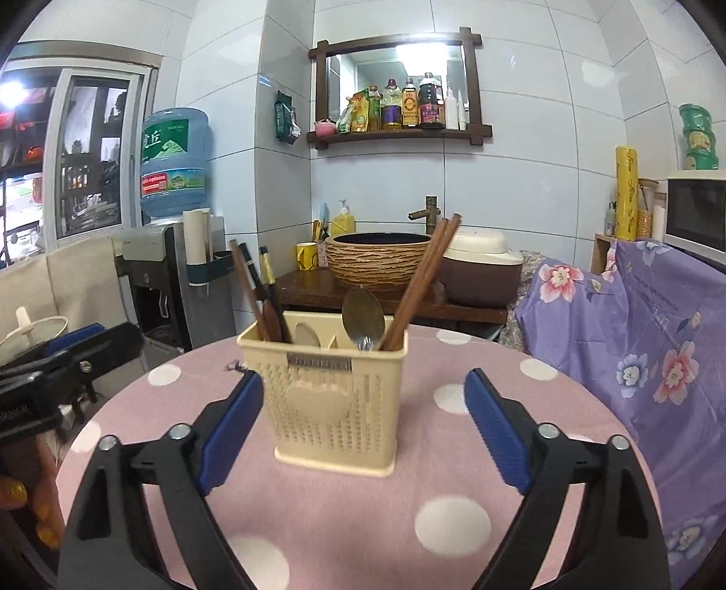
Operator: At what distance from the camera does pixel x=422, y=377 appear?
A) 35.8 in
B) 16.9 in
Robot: B
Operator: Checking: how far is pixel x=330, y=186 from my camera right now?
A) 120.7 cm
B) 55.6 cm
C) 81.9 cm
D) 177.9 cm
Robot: A
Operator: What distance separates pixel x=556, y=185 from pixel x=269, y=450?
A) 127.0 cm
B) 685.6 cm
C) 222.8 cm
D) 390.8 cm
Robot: A
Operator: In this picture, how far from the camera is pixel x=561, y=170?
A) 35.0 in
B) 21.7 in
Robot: A
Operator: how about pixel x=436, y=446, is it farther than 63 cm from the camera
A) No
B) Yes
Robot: A
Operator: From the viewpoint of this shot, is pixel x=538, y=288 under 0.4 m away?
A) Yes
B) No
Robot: B
